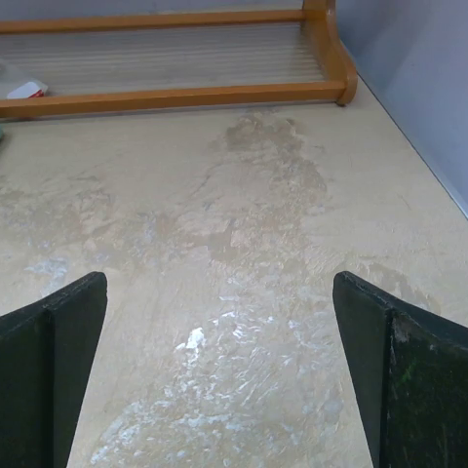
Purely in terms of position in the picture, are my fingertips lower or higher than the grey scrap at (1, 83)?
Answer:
lower
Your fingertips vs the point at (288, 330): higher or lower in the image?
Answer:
higher
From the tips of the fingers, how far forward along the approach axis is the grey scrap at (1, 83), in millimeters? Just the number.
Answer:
292
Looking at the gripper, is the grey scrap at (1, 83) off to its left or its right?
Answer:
left
